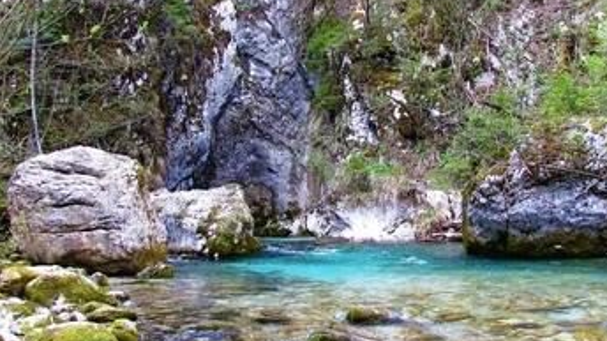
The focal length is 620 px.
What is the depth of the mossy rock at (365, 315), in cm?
517.6
